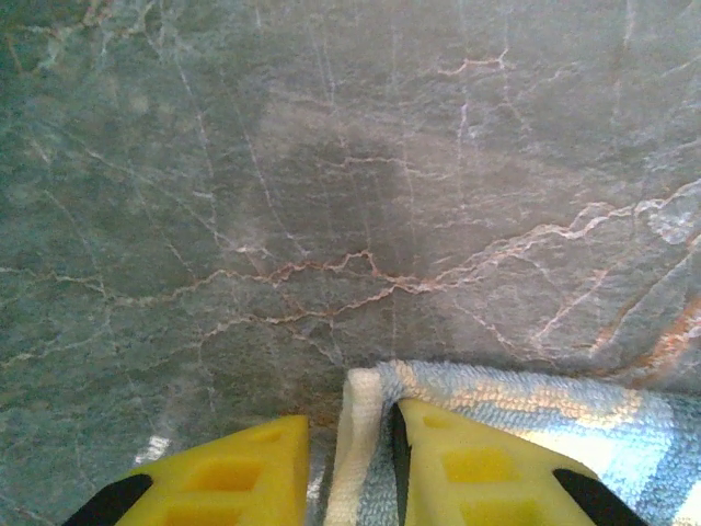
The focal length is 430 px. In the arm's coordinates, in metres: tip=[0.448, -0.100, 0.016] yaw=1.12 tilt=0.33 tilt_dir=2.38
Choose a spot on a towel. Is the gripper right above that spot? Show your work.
Towel: at (639, 437)
Going straight down, the gripper lands at: (350, 423)
Offset right in the picture ≈ 0.065 m
Offset up in the picture ≈ -0.006 m
Picture right, in the arm's axes = (cos(yaw), sin(yaw)) = (cos(1.12), sin(1.12)) = (0.436, 0.900)
Picture up, in the arm's axes = (-sin(yaw), cos(yaw)) = (-0.900, 0.436)
Move = offset right × picture right + offset up × picture up = 0.065 × (0.436, 0.900) + (-0.006) × (-0.900, 0.436) = (0.034, 0.056) m
New position = tip + move = (0.448, -0.100) + (0.034, 0.056) = (0.482, -0.044) m
Length of the move = √(0.034² + 0.056²) = 0.066 m
Lined up (within 0.02 m)? 0.066 ≥ 0.02, so no
